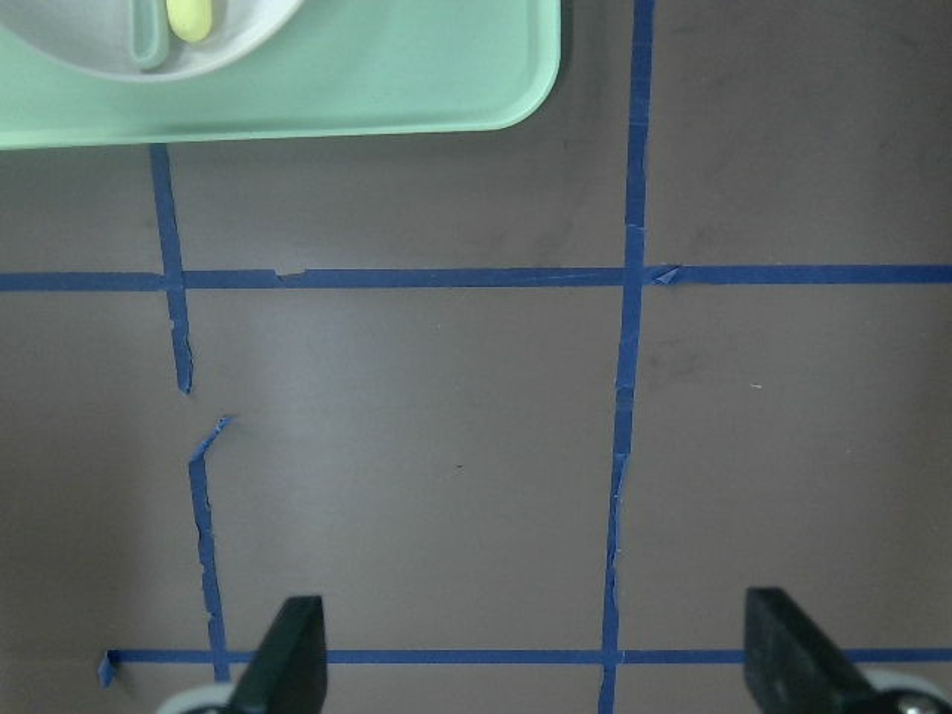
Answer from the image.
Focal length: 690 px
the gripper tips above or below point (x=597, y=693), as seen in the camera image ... above
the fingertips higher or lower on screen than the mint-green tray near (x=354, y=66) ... lower
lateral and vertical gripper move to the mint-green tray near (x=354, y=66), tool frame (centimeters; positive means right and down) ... -7.4, -18.2
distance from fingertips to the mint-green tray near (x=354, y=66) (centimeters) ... 27.7
